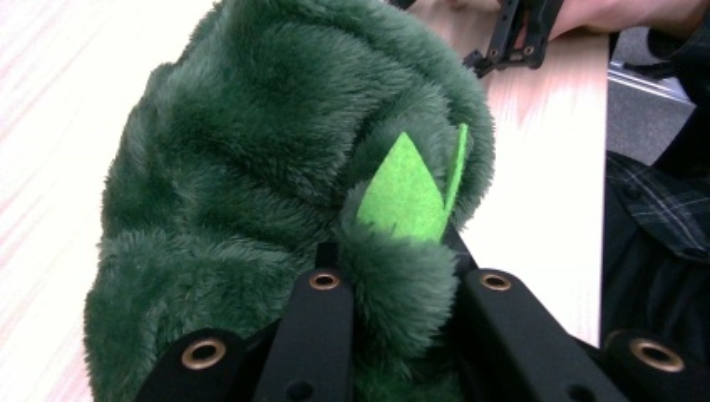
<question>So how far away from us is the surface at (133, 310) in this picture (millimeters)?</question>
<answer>98</answer>
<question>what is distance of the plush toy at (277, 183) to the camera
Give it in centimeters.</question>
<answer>10.5</answer>
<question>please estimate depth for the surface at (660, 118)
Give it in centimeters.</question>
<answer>119.3</answer>
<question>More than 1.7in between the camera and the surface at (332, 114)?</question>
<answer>Yes.</answer>
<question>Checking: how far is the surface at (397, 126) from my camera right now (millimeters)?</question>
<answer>93</answer>
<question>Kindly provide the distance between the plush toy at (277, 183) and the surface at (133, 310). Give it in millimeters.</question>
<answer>52</answer>
